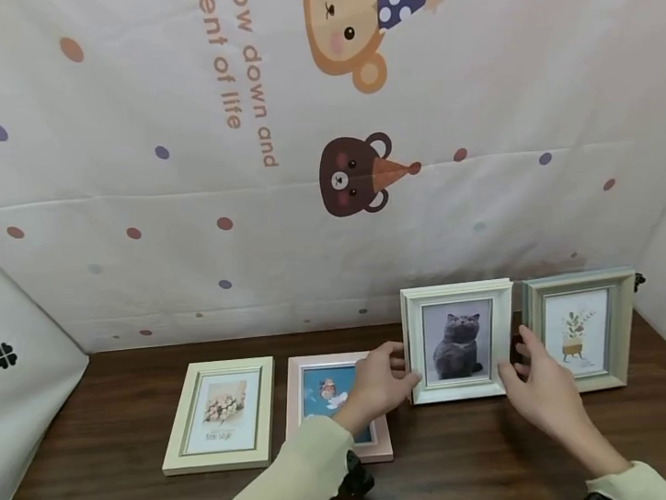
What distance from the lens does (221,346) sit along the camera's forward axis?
29.96 inches

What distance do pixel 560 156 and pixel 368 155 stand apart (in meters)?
0.257

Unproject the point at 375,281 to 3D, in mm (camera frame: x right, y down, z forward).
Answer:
(68, 56, 678)

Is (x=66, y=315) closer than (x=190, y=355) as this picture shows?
Yes

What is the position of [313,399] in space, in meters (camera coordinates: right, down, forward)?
(-0.030, 0.253, 0.643)

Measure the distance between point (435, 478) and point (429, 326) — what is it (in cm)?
21.5

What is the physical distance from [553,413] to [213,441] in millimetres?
441

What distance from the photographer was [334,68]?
424 mm

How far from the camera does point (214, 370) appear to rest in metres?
0.697

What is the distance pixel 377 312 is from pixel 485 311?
0.201m

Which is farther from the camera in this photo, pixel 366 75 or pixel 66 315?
pixel 66 315

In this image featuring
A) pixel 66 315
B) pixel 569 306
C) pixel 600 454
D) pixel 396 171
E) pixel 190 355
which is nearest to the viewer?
pixel 600 454

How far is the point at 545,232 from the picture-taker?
0.641 metres

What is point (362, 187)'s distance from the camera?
0.530 m

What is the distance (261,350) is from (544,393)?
17.60 inches

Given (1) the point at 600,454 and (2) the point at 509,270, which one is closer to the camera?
(1) the point at 600,454

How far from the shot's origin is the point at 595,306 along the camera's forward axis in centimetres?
60.2

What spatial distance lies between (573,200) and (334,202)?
34.5 cm

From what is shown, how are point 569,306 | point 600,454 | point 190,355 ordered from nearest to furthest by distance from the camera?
point 600,454
point 569,306
point 190,355

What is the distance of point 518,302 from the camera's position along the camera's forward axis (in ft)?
1.926

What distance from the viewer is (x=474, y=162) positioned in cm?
54.2

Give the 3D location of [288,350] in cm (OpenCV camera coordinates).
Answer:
(-7.8, 19.3, 73.3)

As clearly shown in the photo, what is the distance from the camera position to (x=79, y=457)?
0.593 m
